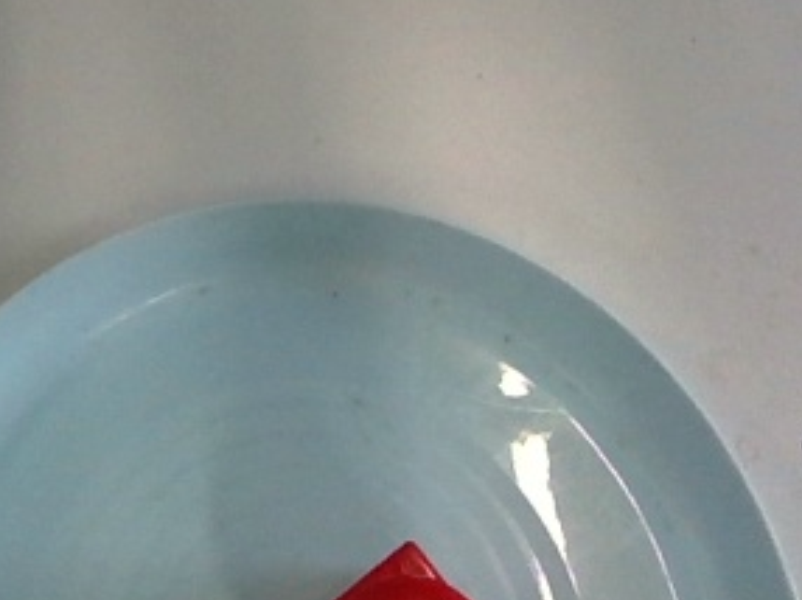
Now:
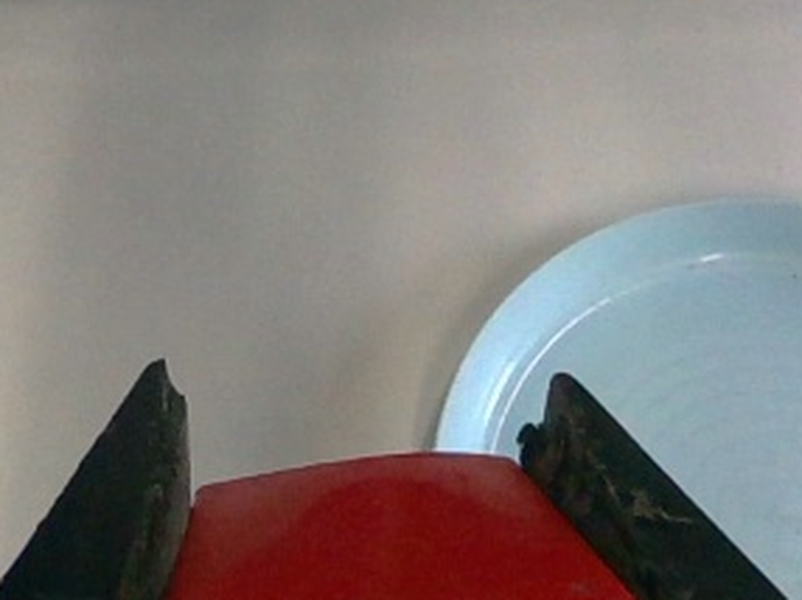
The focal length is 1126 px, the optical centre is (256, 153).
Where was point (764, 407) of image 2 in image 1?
[292, 487]
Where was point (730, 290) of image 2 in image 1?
[254, 319]
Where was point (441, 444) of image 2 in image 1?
out of view
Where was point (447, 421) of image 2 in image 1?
out of view
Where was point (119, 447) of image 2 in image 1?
on the gripper
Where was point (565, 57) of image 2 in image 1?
out of view
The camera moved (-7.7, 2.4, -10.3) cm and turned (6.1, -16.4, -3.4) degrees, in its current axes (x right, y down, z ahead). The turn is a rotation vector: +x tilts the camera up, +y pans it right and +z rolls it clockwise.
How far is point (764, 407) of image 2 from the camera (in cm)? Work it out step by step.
Match in image 1: (292, 487)
Lens distortion: small
Corrected for the turn = (292, 487) rotated by (-6.1, 16.4, 3.4) degrees = (609, 656)
Disparity in y = 656 - 407 = 249 px
Pixels from centre = 656 - 153 = 503 px
Depth = (focal length * move down - pixels from centre * move ahead) / disparity = (1126 * 2.4 - 503 * (-10.3)) / 249 = (2702.4 - (-5180.9)) / 249 = 7883.3 / 249 = 31.7 cm
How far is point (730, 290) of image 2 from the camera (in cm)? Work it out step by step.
Match in image 1: (254, 319)
Lens distortion: small
Corrected for the turn = (254, 319) rotated by (-6.1, 16.4, 3.4) degrees = (575, 464)
Disparity in y = 464 - 290 = 174 px
Pixels from centre = 464 - 153 = 311 px
Depth = (focal length * move down - pixels from centre * move ahead) / disparity = (1126 * 2.4 - 311 * (-10.3)) / 174 = (2702.4 - (-3203.3)) / 174 = 5905.7 / 174 = 33.9 cm
